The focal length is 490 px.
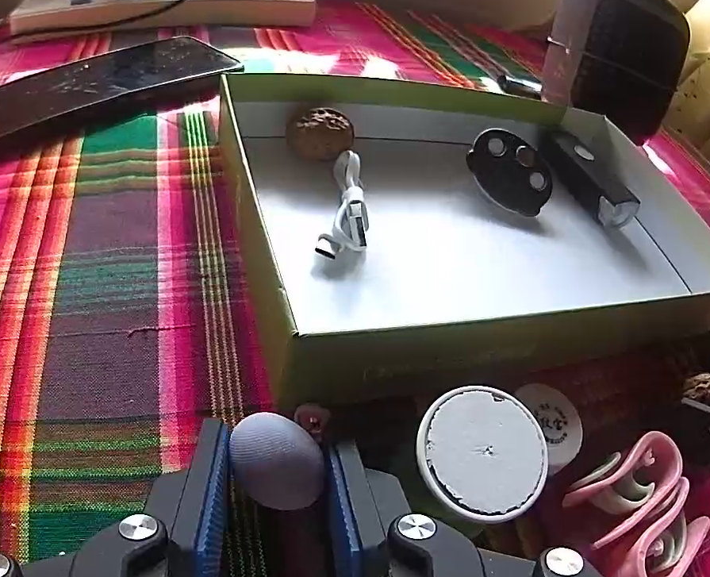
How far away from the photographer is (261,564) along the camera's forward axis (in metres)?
0.106

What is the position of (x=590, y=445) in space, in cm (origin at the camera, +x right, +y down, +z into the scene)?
(8.5, 5.3, 15.2)

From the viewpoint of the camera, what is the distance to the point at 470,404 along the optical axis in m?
0.113

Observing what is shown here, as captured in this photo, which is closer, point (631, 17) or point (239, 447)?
point (239, 447)

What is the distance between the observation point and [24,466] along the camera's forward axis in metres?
0.103

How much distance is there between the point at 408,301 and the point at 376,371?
5.1cm

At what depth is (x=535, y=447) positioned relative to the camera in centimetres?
10.9

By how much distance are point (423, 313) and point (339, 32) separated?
0.309m

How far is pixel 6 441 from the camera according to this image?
0.106 metres

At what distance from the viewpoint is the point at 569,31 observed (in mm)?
297

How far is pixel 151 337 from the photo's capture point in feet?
0.466

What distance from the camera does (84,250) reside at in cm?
16.0

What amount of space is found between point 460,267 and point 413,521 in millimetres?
127

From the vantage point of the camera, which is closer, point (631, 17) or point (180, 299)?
point (180, 299)

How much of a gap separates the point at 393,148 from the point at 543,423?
0.524 feet

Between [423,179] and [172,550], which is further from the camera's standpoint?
[423,179]

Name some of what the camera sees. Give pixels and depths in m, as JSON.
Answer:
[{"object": "green box", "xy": [512, 357], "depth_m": 0.146}, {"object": "grey ball", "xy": [275, 459], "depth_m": 0.104}]

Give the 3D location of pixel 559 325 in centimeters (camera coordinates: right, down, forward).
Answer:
(6.3, 1.0, 13.9)
